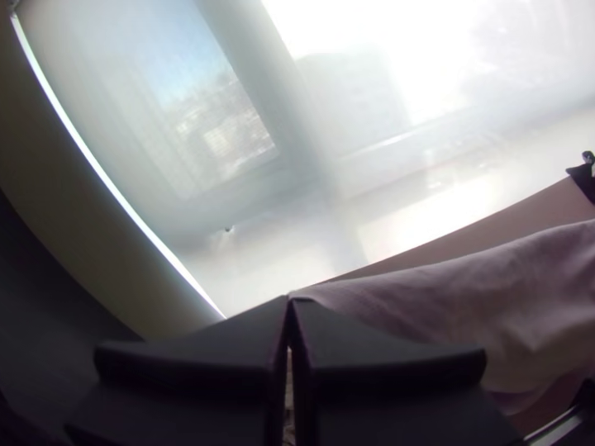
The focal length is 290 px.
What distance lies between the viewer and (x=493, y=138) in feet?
2.117

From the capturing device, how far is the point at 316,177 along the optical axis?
730 mm

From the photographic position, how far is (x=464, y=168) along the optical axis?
2.304 feet

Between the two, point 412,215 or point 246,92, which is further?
point 412,215

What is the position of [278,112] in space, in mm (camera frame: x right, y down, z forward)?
(-42, -259, 633)

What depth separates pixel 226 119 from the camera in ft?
2.097

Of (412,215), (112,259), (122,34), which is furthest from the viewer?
(112,259)

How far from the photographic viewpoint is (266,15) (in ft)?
1.622

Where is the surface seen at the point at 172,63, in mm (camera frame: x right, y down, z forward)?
(-294, -383, 554)

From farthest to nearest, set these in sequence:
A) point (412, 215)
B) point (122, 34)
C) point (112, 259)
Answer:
1. point (112, 259)
2. point (412, 215)
3. point (122, 34)

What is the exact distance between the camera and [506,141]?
2.116ft

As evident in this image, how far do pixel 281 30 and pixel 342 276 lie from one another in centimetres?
63.1

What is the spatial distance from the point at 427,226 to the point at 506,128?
397 millimetres

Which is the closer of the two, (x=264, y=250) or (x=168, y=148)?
(x=168, y=148)

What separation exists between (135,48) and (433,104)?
755 mm

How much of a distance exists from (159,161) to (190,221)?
0.208 meters

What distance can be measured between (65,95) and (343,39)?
0.793 meters

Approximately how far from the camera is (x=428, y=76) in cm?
57.1

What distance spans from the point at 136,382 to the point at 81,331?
4.854 feet

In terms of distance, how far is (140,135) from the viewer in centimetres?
66.0

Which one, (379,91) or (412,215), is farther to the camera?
(412,215)

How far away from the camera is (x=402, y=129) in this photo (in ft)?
2.141

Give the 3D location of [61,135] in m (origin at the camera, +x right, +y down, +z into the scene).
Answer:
(-0.762, -0.290, 0.656)
